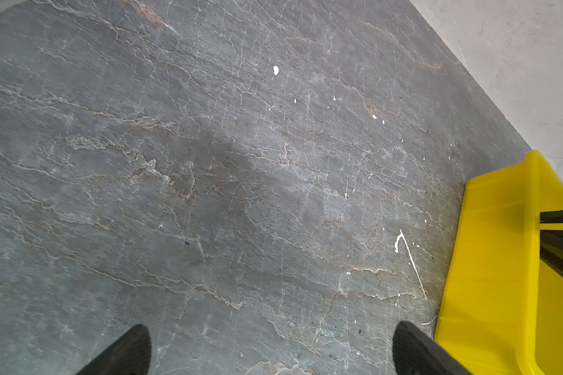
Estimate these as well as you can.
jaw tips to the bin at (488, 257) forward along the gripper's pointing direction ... 13.8 centimetres
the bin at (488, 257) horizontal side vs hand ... right
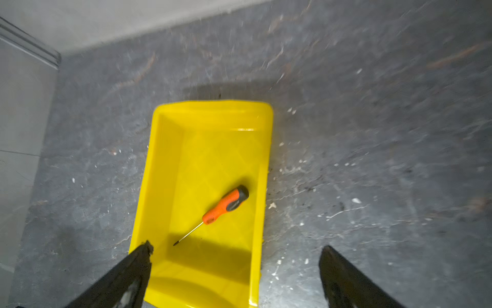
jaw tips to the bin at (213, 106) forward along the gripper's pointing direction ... 18.1 centimetres
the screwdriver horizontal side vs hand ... left
